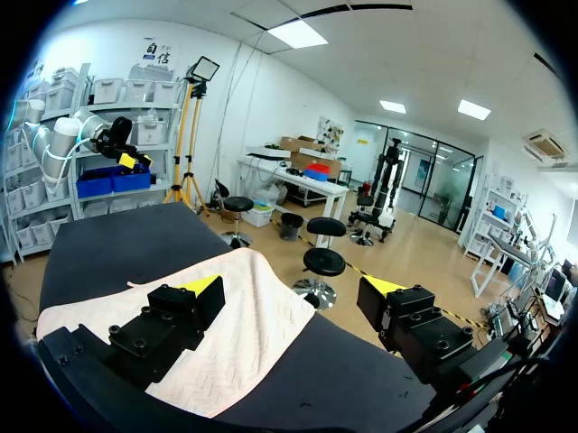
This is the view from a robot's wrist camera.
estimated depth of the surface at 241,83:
2.08 m
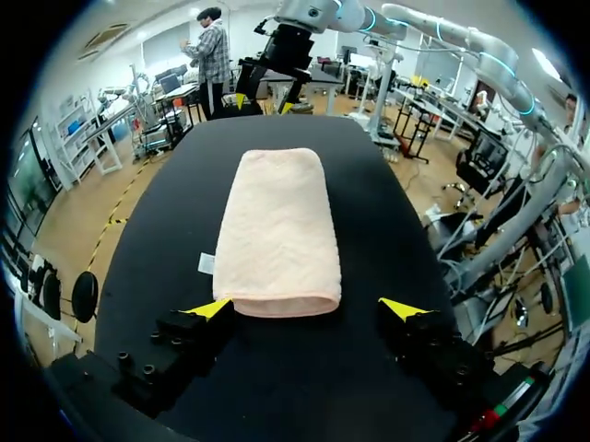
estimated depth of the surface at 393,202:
0.41 m
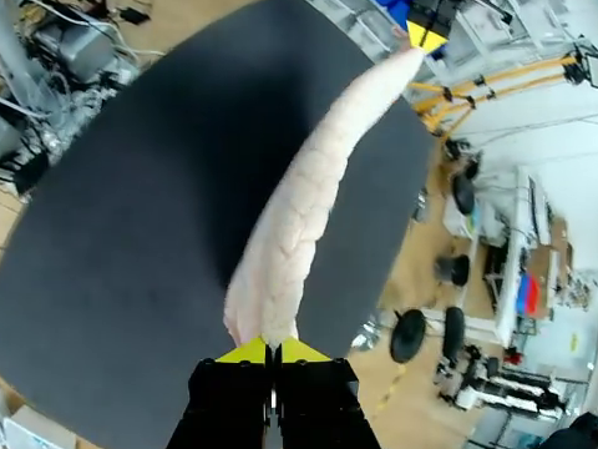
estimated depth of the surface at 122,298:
0.33 m
